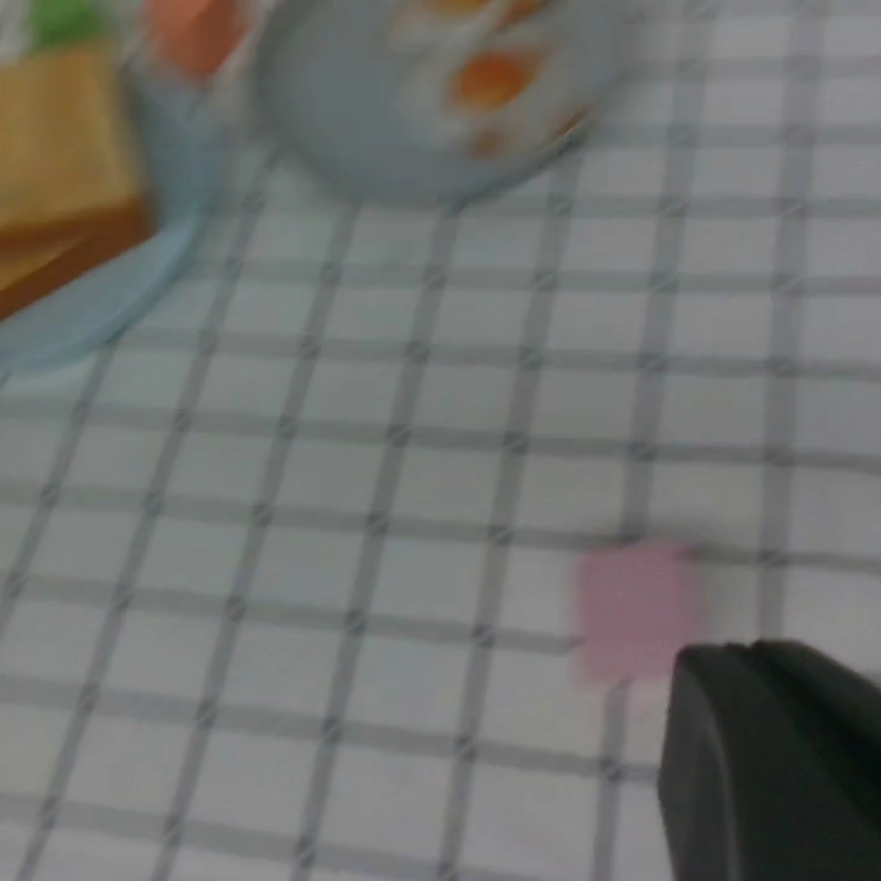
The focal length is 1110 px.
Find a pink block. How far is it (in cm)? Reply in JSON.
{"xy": [631, 609], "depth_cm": 36.7}
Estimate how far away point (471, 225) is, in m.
0.503
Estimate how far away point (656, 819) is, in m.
0.359
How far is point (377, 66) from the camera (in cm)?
56.3
